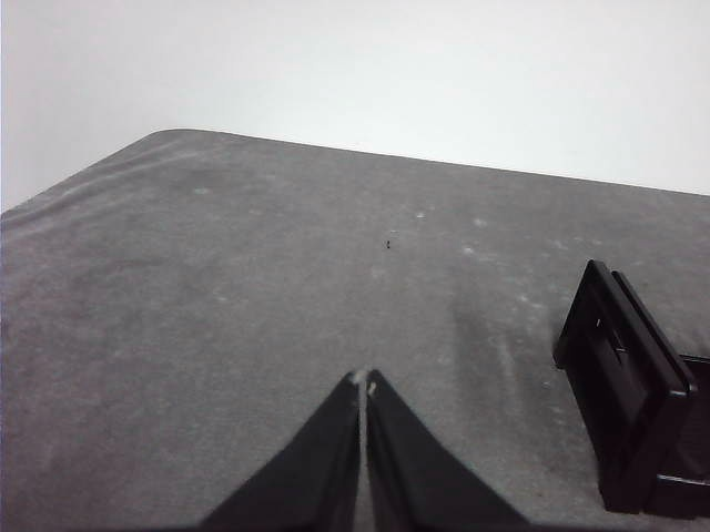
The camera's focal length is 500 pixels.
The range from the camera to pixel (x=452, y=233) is 20.2in.
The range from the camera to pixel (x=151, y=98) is 28.0in.
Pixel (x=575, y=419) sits 11.9in from the camera.
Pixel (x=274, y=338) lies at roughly 13.4in from the camera.
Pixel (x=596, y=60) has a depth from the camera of 24.7in.
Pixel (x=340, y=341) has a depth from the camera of 13.6in.
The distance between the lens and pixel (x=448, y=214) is 21.9in.
